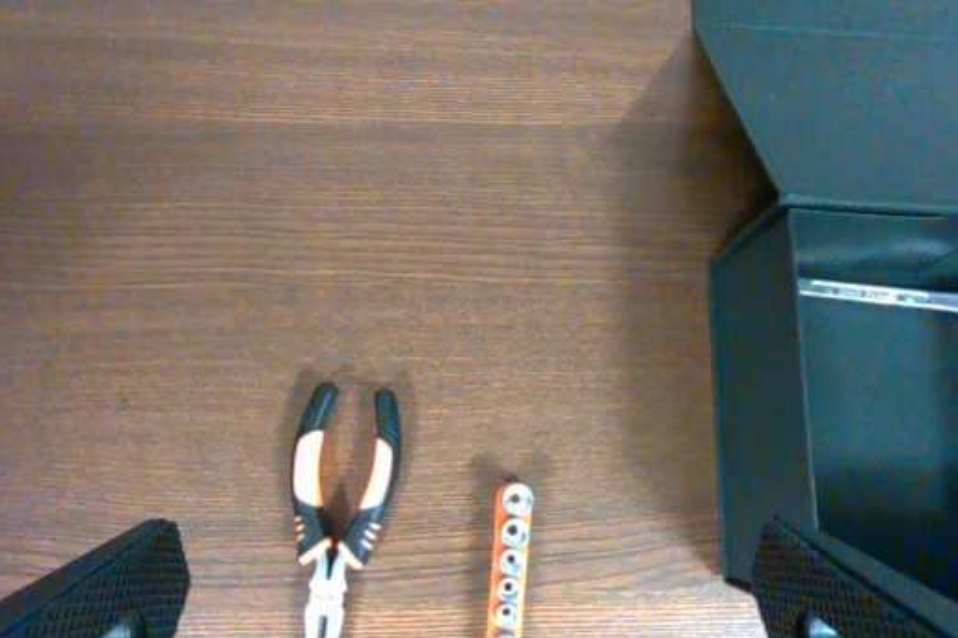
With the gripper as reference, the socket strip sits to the right.
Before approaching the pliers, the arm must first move 7 cm to the left and 16 cm down.
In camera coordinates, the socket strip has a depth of 31 cm.
